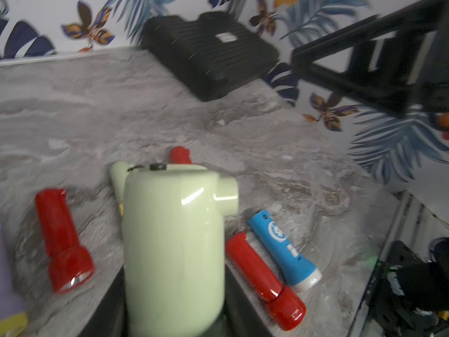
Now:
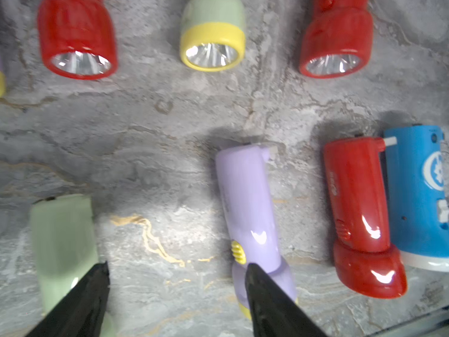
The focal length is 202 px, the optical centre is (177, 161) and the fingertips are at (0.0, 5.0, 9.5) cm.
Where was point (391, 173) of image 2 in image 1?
[264, 242]
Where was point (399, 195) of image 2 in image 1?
[274, 253]
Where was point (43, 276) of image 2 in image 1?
out of view
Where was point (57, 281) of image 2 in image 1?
out of view
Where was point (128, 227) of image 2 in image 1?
out of view
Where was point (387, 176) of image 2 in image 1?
[264, 244]
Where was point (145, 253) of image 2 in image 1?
out of view
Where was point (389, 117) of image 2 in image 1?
[246, 213]
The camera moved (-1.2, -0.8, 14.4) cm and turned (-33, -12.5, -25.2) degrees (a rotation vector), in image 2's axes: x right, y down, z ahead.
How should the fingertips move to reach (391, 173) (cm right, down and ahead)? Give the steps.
Match in image 1: (264, 242)
Lens distortion: small
Corrected for the turn = (264, 242) rotated by (33, 12.5, 25.2) degrees = (289, 165)
Shift in x = 289 − 391 = -102 px
Pixels from centre = 289 − 177 = 112 px
Depth = (focal length × move right − pixels from centre × move ahead) / shift = (202 × (-1.2) − 112 × 14.4) / (-102) = (-242.4 − 1612.8) / (-102) = -1855.2 / (-102) = 18.2 cm
Right of the camera ≈ 19.5 cm
Down from the camera ≈ 1.1 cm
From the fingertips = (right, down, depth) − fingertips = (19.5, 1.1, 18.2) − (0.0, 5.0, 9.5) = (19.5, -3.9, 8.7) cm
Would the fingertips close on that exact spot? no
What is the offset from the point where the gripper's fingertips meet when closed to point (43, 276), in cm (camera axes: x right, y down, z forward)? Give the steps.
Match in image 1: out of view, so can't triangulate
Estimated depth ≈ 12.8 cm
Right of the camera ≈ -8.5 cm
Down from the camera ≈ 6.8 cm
From the fingertips = (right, down, depth) − fingertips = (-8.5, 6.8, 12.8) − (0.0, 5.0, 9.5) = (-8.5, 1.8, 3.3) cm
Would the fingertips close on that exact spot? no
